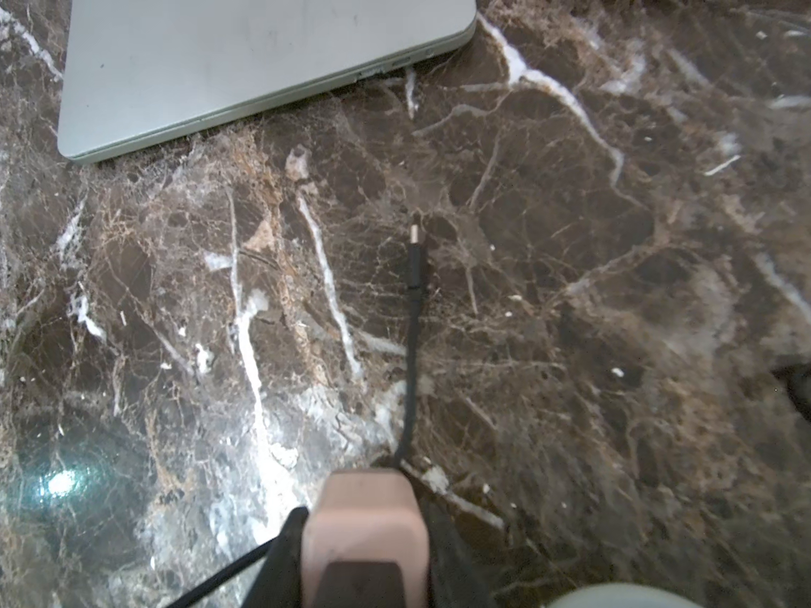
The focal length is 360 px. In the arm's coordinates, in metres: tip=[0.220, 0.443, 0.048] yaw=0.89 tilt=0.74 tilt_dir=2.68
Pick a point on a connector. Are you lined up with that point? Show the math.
Connector: pixel (416, 231)
Going straight down, the gripper lands at: (368, 524)
Gap right in the image ≈ 0.013 m
Gap up in the image ≈ 0.095 m
Image right, in the arm's axes = (cos(yaw), sin(yaw)) = (cos(0.89), sin(0.89)) = (0.629, 0.777)
Image up, in the arm's axes = (-sin(yaw), cos(yaw)) = (-0.777, 0.629)
Move = gap right × image right + gap up × image up = 0.013 × (0.629, 0.777) + 0.095 × (-0.777, 0.629) = (-0.066, 0.070) m
New position = tip + move = (0.220, 0.443) + (-0.066, 0.070) = (0.154, 0.513) m
Distance to move = √((-0.066)² + 0.070²) = 0.096 m
Lined up (within 0.02 m)? 0.096 ≥ 0.02, so no
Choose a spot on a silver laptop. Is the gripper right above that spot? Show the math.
Silver laptop: pixel (244, 67)
Going straight down, the gripper lands at: (368, 524)
Gap right in the image ≈ -0.064 m
Gap up in the image ≈ 0.174 m
Image right, in the arm's axes = (cos(yaw), sin(yaw)) = (cos(0.89), sin(0.89)) = (0.629, 0.777)
Image up, in the arm's axes = (-sin(yaw), cos(yaw)) = (-0.777, 0.629)
Move = gap right × image right + gap up × image up = -0.064 × (0.629, 0.777) + 0.174 × (-0.777, 0.629) = (-0.175, 0.060) m
New position = tip + move = (0.220, 0.443) + (-0.175, 0.060) = (0.045, 0.503) m
Distance to move = √((-0.175)² + 0.060²) = 0.185 m
Lined up (within 0.02 m)? 0.185 ≥ 0.02, so no
